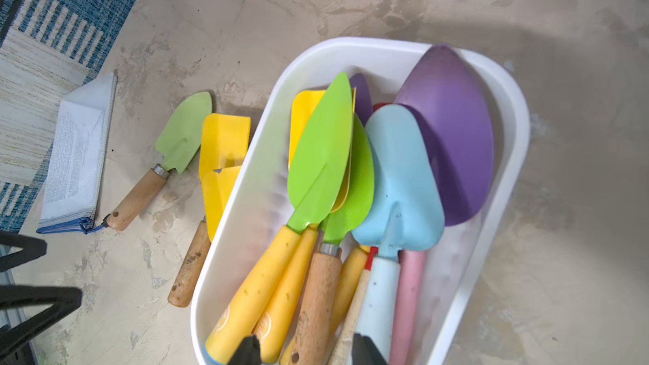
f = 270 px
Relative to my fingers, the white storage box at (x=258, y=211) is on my left.
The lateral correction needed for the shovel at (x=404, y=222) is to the right.
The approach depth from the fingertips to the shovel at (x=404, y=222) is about 9 cm.
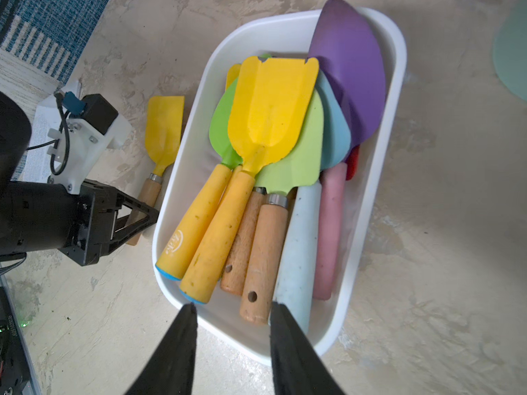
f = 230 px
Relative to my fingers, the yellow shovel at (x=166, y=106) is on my left.
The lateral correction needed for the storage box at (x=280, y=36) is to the right.
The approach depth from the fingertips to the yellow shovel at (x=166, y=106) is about 26 cm.
